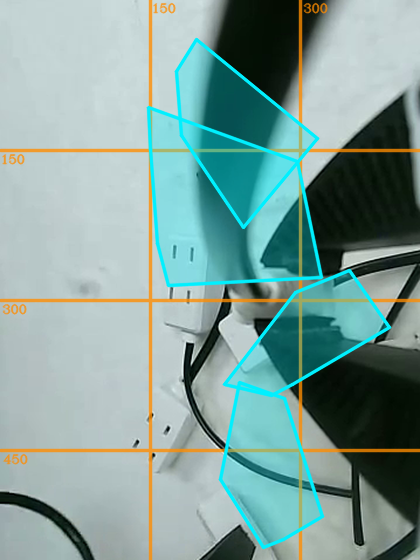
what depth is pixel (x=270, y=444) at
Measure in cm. Looks like 27.3cm.
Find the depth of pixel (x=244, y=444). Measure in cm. That's 28.3cm.
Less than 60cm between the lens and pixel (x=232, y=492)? yes
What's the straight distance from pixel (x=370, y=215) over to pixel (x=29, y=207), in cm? Somewhere around 32.1cm.
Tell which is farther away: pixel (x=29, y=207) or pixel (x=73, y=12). Pixel (x=29, y=207) is more distant.
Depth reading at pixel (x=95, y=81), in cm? Looks like 31.9cm.
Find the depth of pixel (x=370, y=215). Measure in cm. Pixel (x=370, y=215) sits about 9.9cm away.
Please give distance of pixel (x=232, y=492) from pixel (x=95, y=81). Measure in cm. About 24.9cm.
